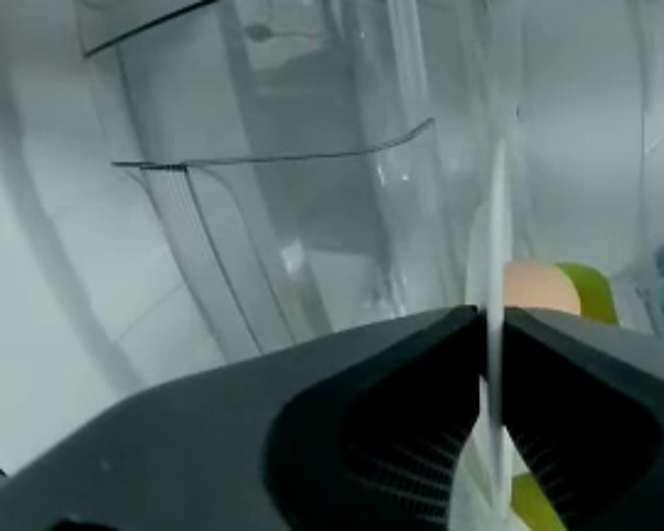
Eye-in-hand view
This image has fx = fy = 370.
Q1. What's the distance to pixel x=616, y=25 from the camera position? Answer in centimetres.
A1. Relative to the camera, pixel x=616, y=25 sits at a depth of 23.3 centimetres.

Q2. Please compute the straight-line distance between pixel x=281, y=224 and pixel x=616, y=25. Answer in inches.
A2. The distance separating pixel x=281, y=224 and pixel x=616, y=25 is roughly 14.3 inches.

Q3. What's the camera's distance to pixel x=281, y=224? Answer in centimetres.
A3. The range from the camera to pixel x=281, y=224 is 15.0 centimetres.

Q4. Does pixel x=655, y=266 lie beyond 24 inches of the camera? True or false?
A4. false

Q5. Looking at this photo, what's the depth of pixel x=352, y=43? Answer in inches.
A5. Along the camera's viewing axis, pixel x=352, y=43 is 3.8 inches out.

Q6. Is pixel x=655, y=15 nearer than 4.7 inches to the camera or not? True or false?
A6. false

